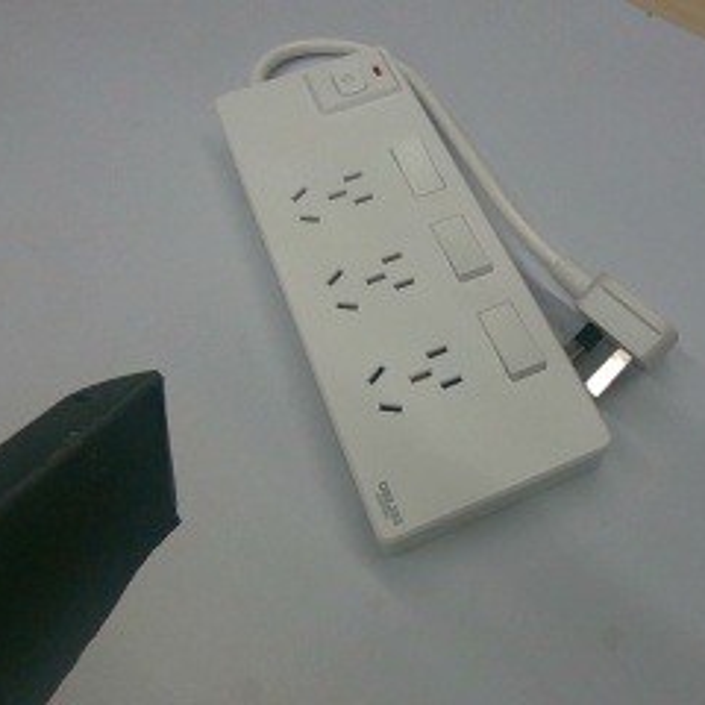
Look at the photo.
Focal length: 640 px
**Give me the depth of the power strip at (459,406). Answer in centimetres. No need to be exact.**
22 centimetres

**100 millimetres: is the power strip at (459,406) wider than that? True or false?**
False

